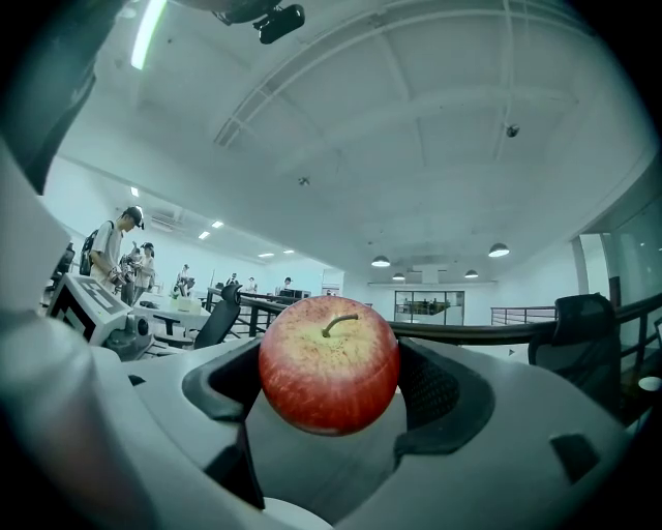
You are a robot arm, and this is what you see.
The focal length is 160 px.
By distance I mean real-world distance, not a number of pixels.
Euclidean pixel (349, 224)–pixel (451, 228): 314 cm
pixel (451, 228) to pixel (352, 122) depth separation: 197 cm
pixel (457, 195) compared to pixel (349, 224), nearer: pixel (457, 195)
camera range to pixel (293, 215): 354 cm
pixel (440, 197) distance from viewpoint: 306 cm
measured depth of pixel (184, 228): 475 cm
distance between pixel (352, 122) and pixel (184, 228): 669 cm
